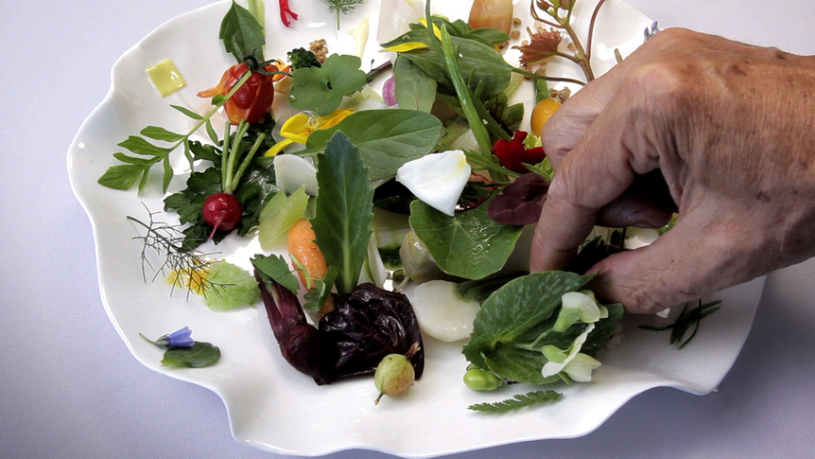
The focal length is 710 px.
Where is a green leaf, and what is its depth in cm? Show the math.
Position in the image: (343, 210)
Edges: (339, 132), (345, 291)
Size in pixels = √((345 − 339)² + (291 − 132)²) = 159 px
Actual size ≈ 6.3 cm
Distance = focal length × actual size / size in pixels = 710 × 6.3 / 159 = 28.1 cm
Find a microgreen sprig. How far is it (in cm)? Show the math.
Position in the image: (174, 256)
Edges: (129, 215), (215, 291)
Size in pixels = √((215 − 129)² + (291 − 215)²) = 115 px
Actual size ≈ 5.0 cm
Distance = focal length × actual size / size in pixels = 710 × 5.0 / 115 = 30.9 cm
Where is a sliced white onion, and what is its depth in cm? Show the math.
Position in the image: (442, 310)
Edges: (409, 289), (470, 330)
Size in pixels = √((470 − 409)² + (330 − 289)²) = 73 px
Actual size ≈ 3.0 cm
Distance = focal length × actual size / size in pixels = 710 × 3.0 / 73 = 29.2 cm
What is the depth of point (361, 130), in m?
0.310
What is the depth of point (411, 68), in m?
0.340
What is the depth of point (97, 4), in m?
0.439
